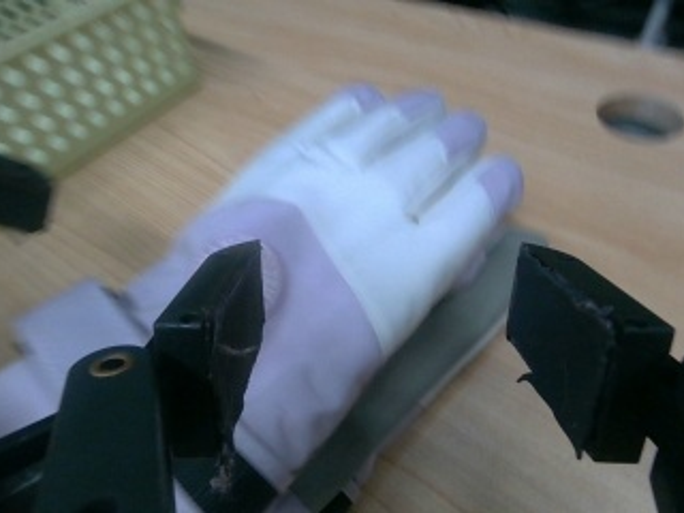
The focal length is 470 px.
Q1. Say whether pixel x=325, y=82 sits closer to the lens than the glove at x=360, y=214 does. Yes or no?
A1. No

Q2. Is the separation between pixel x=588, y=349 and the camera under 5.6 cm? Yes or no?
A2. No

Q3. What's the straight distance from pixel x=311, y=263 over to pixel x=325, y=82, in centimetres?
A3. I get 23.7 cm.

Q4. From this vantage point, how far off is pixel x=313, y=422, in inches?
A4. That's 5.1 in.

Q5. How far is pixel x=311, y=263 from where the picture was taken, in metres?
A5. The camera is 0.156 m from pixel x=311, y=263.

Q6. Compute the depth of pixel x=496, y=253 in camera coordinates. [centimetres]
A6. Approximately 23.0 cm.

